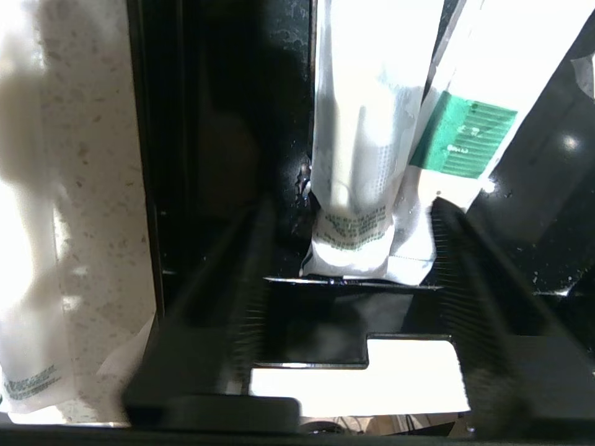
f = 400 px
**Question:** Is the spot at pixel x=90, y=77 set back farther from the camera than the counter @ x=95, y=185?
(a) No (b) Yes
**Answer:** a

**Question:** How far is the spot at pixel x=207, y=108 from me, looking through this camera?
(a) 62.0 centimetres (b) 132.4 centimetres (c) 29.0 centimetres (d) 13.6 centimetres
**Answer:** d

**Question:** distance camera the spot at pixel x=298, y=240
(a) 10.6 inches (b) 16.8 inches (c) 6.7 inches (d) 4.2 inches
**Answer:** c

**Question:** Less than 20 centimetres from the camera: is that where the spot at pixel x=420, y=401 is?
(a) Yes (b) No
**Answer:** b

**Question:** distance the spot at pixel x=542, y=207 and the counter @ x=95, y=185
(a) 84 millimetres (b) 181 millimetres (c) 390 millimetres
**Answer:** b

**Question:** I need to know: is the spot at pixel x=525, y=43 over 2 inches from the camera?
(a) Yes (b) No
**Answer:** a

